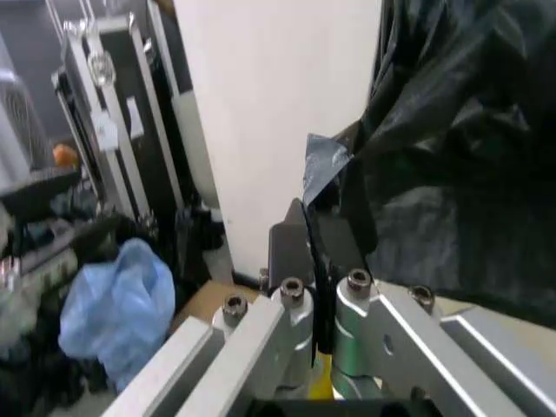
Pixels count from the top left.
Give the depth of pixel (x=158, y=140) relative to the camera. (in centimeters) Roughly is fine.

117

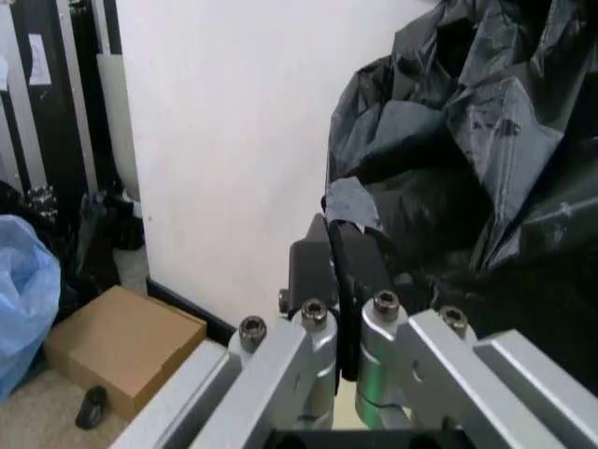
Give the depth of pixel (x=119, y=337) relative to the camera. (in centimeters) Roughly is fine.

66

